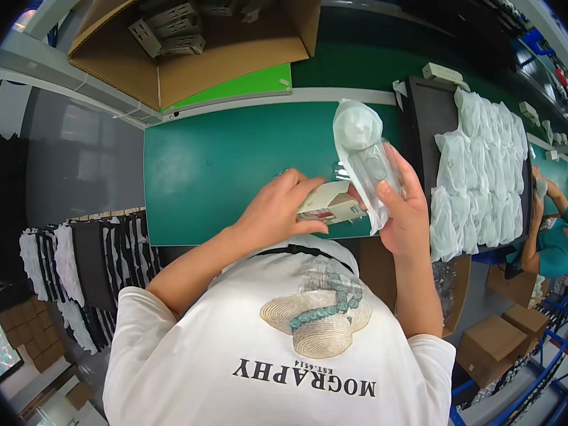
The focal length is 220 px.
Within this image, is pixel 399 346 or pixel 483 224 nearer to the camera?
pixel 399 346

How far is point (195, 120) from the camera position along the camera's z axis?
0.513 metres

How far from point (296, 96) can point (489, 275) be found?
6.367 feet

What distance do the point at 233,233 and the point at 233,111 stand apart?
14.44 inches

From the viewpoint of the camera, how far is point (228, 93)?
46.9cm

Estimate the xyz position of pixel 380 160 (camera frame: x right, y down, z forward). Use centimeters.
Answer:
(10.0, -5.6, 20.8)

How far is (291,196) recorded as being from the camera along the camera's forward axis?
0.278 m

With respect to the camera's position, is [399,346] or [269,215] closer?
[399,346]

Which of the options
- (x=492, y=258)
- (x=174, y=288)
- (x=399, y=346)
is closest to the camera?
(x=399, y=346)

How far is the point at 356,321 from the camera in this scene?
19.5cm

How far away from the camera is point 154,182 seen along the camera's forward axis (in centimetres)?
52.2

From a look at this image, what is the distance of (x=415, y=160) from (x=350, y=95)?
0.764 ft

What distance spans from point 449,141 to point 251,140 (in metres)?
0.458

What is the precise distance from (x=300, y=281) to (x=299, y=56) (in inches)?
20.54

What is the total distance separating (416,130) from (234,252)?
0.422m

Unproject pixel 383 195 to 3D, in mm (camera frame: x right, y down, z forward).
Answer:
(106, -19, 216)

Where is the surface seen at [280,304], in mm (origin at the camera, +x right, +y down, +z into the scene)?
(-3, 89, 199)

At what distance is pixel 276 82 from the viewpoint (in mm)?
464

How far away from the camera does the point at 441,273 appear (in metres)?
0.816

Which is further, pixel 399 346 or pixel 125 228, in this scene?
pixel 125 228

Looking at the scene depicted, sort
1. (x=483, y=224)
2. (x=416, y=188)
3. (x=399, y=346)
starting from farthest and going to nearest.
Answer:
(x=483, y=224)
(x=416, y=188)
(x=399, y=346)

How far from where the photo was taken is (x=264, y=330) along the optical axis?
0.172 meters

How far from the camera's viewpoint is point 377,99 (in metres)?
0.475
